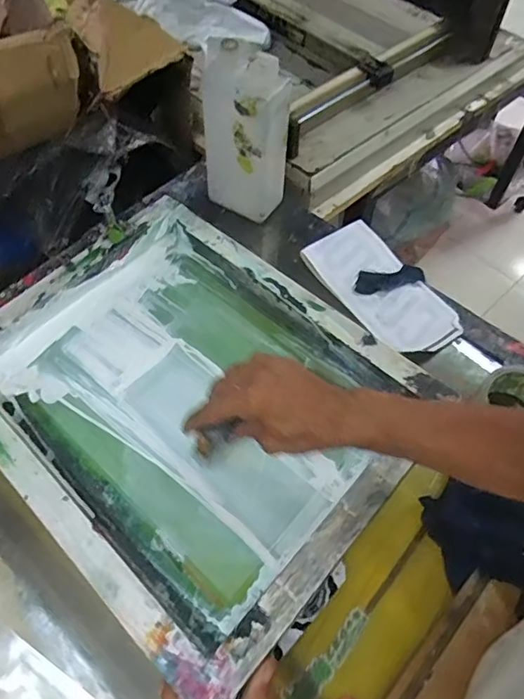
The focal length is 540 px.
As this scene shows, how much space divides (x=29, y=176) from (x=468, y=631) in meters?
0.801

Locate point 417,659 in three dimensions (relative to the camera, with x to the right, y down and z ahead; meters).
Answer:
(0.141, 0.281, 0.485)

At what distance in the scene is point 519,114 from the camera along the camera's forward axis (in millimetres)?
1583

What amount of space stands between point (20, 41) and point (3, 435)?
37.2 cm

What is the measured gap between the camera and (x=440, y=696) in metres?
0.465

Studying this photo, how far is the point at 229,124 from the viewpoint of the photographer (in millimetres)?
655

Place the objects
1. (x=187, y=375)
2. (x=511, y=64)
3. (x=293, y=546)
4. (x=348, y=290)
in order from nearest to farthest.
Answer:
(x=293, y=546) → (x=187, y=375) → (x=348, y=290) → (x=511, y=64)

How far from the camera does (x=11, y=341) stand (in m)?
0.610

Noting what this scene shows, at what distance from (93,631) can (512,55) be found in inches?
46.42

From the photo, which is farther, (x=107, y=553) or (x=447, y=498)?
(x=447, y=498)

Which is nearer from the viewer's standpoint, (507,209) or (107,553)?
(107,553)

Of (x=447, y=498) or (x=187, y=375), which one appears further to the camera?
(x=187, y=375)

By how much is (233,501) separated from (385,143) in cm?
68.1

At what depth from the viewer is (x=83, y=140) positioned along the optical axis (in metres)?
0.789

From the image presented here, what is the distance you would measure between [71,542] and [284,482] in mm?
202

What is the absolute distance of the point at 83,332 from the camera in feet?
2.103

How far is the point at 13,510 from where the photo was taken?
0.543 metres

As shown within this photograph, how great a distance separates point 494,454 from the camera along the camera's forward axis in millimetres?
419

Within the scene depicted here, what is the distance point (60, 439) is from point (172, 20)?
781 mm

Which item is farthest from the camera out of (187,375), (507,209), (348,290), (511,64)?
(507,209)

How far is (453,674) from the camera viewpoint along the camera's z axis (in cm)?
47.3

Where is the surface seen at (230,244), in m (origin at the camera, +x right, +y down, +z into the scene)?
(-0.040, -0.131, 0.668)

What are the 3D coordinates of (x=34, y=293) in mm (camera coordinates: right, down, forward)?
(-268, -66, 631)
